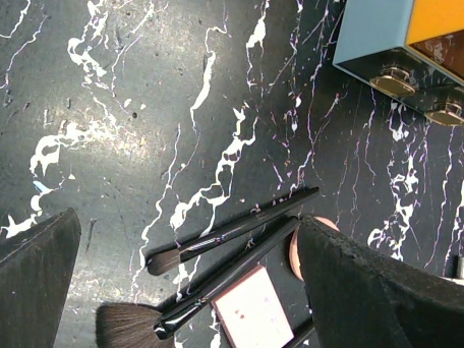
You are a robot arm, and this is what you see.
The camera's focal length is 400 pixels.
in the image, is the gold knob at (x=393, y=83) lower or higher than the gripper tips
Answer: In the image, the gold knob at (x=393, y=83) appears higher than the gripper tips.
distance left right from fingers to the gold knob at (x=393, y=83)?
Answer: That's 17.5 cm to the right.
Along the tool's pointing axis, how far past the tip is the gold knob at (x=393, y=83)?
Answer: Roughly 19.6 cm ahead of the tips.
